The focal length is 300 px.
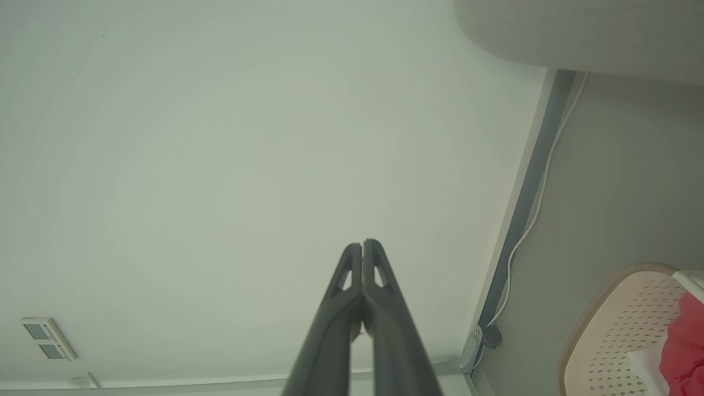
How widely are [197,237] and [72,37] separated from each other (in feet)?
1.431

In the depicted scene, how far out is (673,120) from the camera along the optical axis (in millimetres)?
423

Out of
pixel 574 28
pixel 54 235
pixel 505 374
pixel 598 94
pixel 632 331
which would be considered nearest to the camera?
pixel 574 28

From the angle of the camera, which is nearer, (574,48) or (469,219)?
(574,48)

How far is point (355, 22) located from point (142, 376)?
117.3 centimetres

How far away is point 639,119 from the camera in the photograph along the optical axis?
479 mm

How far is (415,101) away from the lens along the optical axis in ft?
2.073

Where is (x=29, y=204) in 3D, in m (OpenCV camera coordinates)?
(-0.723, 0.013, 0.654)

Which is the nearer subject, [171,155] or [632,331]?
[632,331]

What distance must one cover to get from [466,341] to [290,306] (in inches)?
23.87

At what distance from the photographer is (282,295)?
2.675 feet

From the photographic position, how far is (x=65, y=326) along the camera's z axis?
0.801 meters

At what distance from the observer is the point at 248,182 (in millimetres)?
672

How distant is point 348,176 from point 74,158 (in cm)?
57.3

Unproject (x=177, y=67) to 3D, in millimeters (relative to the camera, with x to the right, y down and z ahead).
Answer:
(-320, -239, 567)

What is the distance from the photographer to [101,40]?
53.6cm

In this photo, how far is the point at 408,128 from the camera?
0.653 meters
